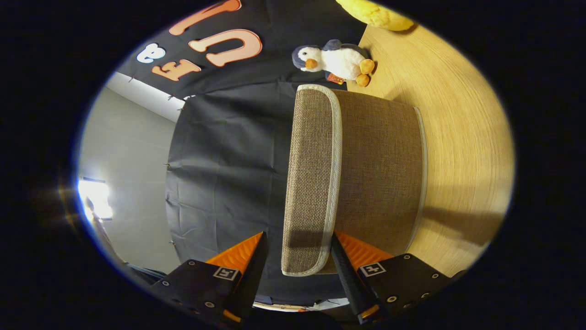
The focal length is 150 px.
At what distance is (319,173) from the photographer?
0.125 metres

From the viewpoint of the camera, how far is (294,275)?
121 millimetres

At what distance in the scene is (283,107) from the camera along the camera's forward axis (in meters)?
0.827

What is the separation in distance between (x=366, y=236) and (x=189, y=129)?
1316mm

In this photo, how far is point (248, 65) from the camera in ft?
2.050

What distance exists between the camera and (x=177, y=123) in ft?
3.169

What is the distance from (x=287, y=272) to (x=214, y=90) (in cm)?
126.2

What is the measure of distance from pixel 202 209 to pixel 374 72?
1178 millimetres

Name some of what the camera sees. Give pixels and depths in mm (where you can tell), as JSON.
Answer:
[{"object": "wooden table", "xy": [458, 137]}, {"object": "yellow soft toy", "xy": [376, 13]}, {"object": "black cloth wall", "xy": [219, 160], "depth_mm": 869}, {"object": "brown woven storage box", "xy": [380, 174], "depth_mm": 143}, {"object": "plush penguin", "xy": [336, 62], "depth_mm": 271}]

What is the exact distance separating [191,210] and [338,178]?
1.131 metres

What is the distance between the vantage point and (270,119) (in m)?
0.851

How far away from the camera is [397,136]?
0.470 ft

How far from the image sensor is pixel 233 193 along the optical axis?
2.740 feet

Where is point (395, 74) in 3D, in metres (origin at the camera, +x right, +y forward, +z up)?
(0.189, 0.179, 0.212)

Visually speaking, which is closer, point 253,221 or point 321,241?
point 321,241

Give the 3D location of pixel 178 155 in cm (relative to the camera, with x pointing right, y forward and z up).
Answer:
(-95.4, 92.3, 14.7)

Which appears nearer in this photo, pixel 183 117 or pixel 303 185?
pixel 303 185
